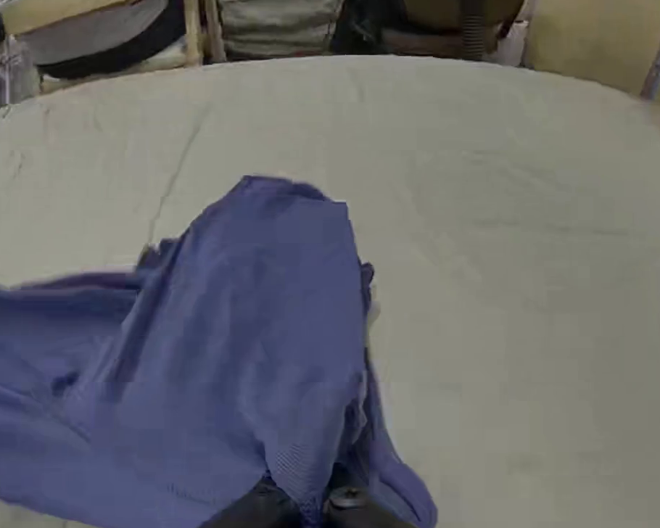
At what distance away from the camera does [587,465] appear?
9.18 inches

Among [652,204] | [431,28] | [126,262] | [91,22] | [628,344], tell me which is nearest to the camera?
[628,344]

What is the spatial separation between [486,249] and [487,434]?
183 millimetres

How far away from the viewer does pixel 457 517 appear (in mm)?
217

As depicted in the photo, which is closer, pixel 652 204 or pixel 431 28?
pixel 652 204

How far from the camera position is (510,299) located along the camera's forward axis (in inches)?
13.19

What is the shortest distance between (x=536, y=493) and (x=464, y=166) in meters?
0.367

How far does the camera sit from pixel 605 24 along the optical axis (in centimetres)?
120.4

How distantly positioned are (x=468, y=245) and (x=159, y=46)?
991mm

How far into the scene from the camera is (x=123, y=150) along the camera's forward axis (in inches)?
20.03

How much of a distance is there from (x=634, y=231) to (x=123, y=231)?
1.897ft

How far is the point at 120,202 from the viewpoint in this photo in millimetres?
430

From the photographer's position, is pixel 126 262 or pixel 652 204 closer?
pixel 126 262

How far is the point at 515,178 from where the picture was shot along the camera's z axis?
46.0 cm

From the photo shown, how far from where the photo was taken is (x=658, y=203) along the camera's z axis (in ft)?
1.465

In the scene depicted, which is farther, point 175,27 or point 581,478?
point 175,27

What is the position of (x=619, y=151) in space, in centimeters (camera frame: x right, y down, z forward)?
(45.7, -18.4, 53.4)

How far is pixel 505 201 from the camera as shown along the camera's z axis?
429 millimetres

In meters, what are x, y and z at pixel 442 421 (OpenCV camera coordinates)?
(0.078, 0.107, 0.263)

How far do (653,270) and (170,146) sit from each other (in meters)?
0.607

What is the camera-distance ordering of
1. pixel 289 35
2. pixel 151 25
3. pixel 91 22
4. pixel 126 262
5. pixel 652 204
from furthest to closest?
pixel 289 35, pixel 151 25, pixel 91 22, pixel 652 204, pixel 126 262

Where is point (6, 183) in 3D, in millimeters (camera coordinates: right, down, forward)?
(-475, -128, 478)

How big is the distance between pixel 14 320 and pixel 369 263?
1.080 feet
